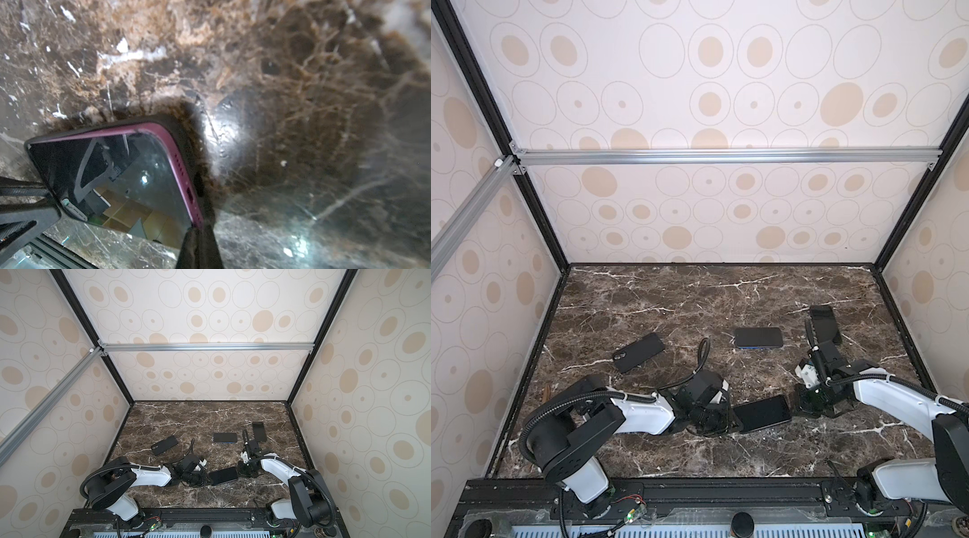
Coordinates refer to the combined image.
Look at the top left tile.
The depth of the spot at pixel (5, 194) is 14.9 cm.
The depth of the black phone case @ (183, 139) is 9.1 cm.
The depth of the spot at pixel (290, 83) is 6.9 cm.
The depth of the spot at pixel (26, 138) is 16.0 cm.
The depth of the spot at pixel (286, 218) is 9.4 cm.
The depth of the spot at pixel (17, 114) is 14.9 cm.
